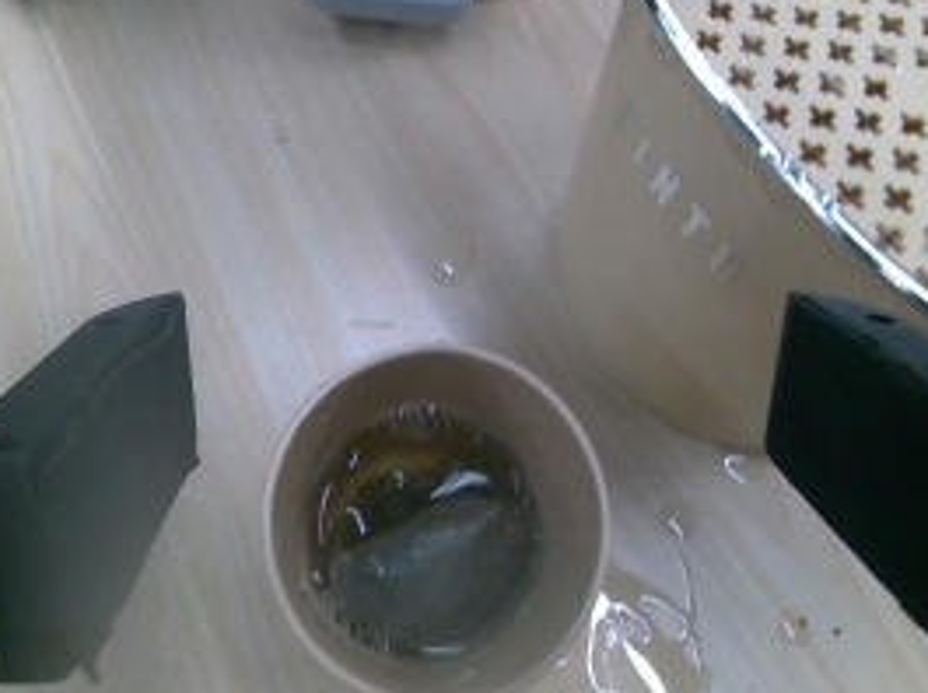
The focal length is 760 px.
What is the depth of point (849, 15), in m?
0.195
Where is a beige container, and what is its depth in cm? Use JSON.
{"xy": [873, 134], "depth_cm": 18.0}
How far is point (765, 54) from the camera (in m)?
0.188
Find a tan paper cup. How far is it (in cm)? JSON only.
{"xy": [474, 383], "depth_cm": 18.4}
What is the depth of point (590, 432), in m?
0.252
